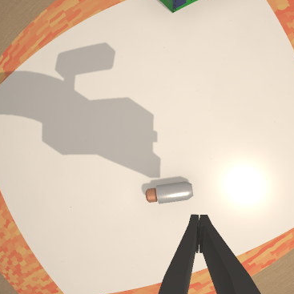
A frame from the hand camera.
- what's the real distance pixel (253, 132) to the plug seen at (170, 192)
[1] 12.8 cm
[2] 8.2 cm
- 1
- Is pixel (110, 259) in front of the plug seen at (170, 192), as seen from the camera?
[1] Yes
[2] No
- 2
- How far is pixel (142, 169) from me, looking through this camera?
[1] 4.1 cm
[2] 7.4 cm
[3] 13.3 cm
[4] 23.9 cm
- 4
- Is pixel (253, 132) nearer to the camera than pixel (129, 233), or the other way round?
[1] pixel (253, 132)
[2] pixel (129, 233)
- 1
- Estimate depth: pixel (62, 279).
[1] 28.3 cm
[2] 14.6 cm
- 1
